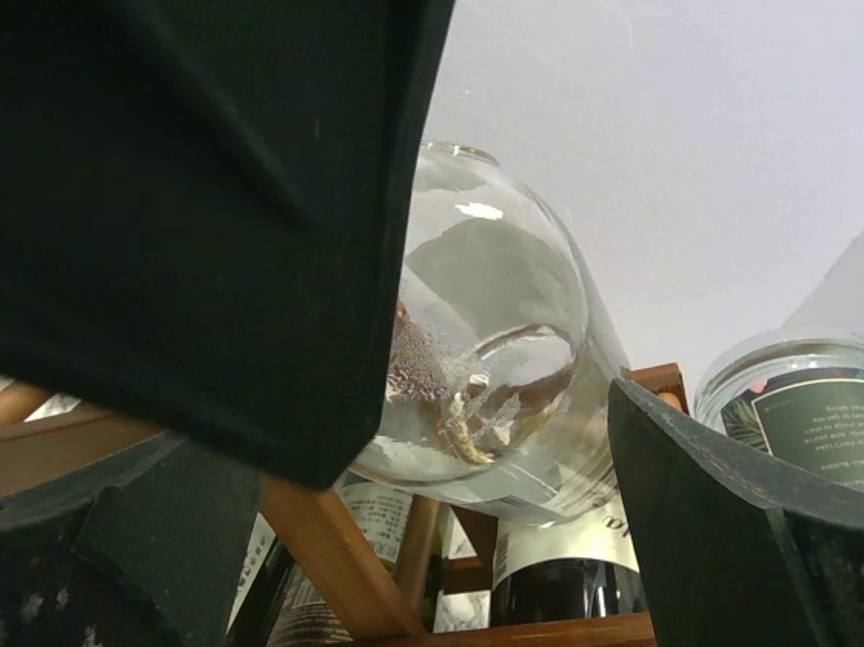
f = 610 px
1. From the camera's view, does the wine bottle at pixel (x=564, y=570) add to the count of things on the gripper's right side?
Yes.
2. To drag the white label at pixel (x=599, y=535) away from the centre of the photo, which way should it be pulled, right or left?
Right.
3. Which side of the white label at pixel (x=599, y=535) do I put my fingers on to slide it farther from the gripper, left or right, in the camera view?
Left.
